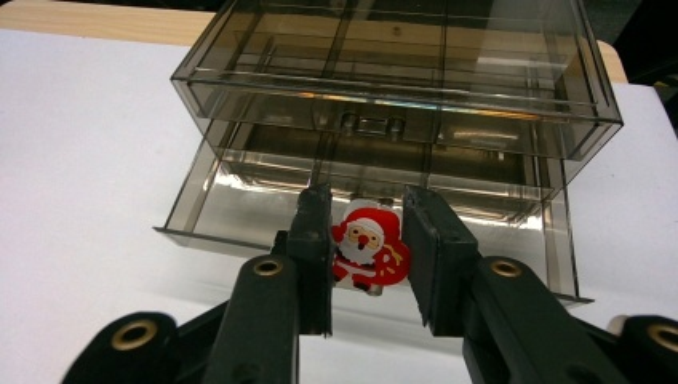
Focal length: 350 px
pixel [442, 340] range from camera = 21.0 centimetres
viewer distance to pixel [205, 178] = 22.9 centimetres
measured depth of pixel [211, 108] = 21.2 centimetres
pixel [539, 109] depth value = 16.8 centimetres
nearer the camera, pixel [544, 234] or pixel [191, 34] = pixel [544, 234]
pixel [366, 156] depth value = 28.6 centimetres
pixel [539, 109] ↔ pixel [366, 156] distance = 14.0 centimetres
